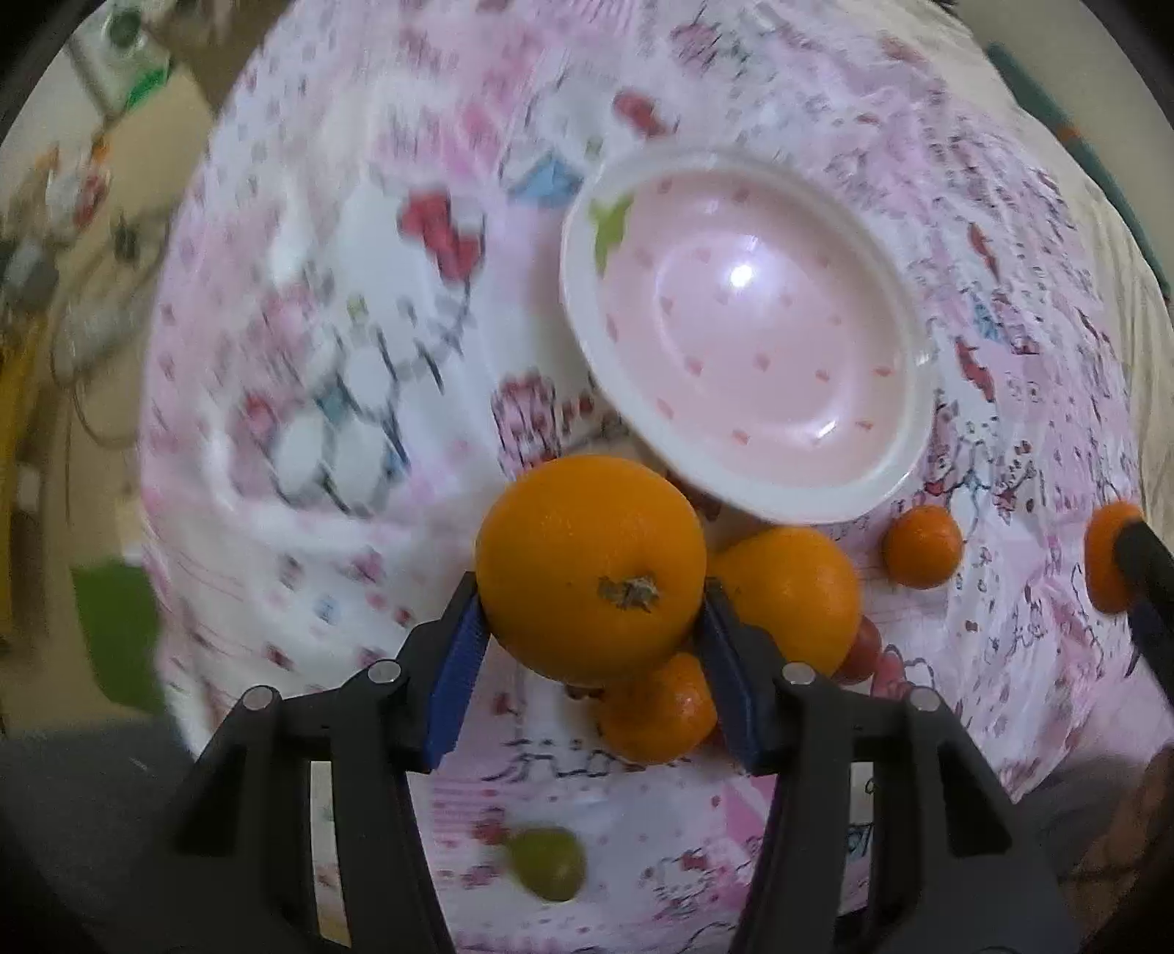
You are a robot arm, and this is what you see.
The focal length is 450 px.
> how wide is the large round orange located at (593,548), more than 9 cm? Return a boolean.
false
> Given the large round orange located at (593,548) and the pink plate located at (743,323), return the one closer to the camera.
the large round orange
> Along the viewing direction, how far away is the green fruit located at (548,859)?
11.4 cm
